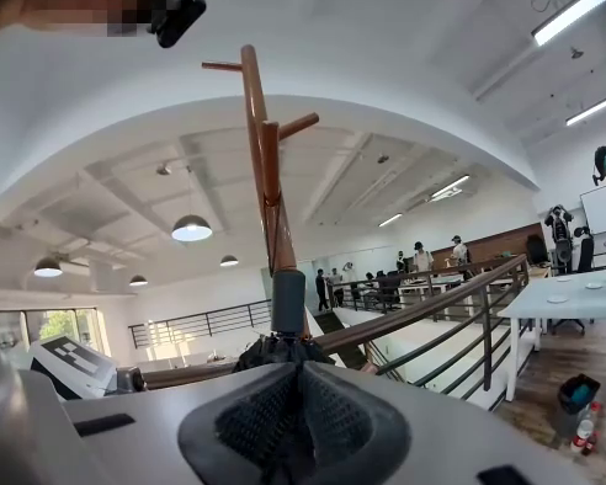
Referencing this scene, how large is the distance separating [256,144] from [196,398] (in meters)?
0.282

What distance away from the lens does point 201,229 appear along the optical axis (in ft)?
7.536

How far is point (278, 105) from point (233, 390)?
4.103 feet

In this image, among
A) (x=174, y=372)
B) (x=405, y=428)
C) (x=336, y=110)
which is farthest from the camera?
(x=336, y=110)

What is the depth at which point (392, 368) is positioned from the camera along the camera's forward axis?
0.687 m

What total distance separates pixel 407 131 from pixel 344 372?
1743mm

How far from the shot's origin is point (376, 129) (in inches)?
50.01

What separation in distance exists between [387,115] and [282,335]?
150.7cm

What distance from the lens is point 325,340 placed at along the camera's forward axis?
2.140 feet

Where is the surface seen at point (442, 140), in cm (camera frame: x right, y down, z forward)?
(128.0, -98.2, 141.7)

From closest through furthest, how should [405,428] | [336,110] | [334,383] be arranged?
[405,428] → [334,383] → [336,110]

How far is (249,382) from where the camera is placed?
69mm

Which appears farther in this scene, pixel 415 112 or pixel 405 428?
pixel 415 112

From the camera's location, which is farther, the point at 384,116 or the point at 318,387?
the point at 384,116

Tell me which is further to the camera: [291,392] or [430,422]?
[291,392]

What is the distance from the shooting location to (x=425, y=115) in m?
1.232

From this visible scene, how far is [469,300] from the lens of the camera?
7.670 ft

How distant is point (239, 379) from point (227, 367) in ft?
2.088

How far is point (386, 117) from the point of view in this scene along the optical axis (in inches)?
45.40

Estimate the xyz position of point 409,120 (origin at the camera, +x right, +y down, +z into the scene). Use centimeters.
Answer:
(77.9, -93.1, 117.6)

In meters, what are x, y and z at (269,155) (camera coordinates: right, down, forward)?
(-0.037, -0.096, 0.197)

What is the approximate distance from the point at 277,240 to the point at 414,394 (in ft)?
0.598

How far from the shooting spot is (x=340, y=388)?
6.7cm
